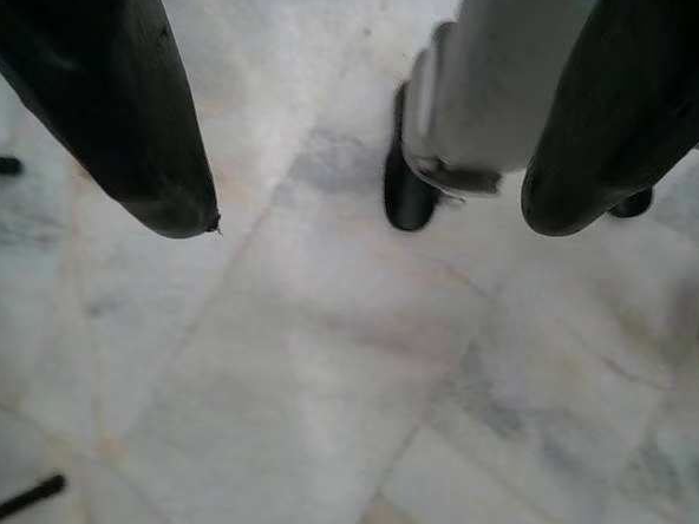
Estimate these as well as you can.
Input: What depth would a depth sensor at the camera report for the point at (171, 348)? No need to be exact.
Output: roughly 24 inches
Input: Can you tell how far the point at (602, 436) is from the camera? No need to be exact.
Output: roughly 24 inches
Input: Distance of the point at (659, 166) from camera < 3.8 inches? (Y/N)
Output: Y
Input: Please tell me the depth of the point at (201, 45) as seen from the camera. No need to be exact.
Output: roughly 23 inches
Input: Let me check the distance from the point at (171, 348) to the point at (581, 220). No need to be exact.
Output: roughly 23 inches
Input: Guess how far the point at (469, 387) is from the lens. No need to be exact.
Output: roughly 24 inches
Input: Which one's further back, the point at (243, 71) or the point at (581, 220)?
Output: the point at (243, 71)
